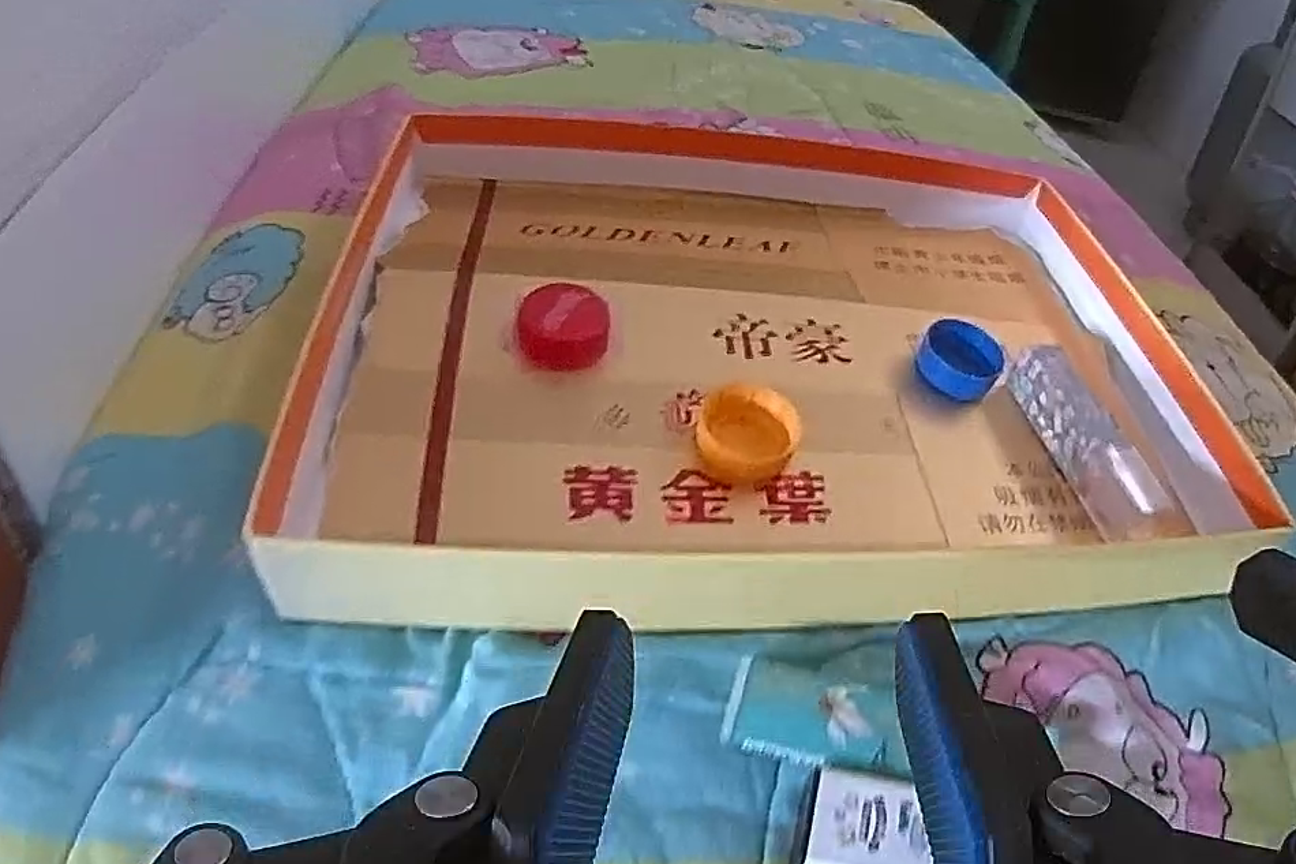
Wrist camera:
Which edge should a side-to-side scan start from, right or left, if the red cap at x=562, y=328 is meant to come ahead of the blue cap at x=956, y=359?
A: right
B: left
B: left
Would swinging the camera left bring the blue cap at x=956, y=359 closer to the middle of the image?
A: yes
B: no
B: no
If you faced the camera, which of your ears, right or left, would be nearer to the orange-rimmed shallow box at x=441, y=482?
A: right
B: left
A: right
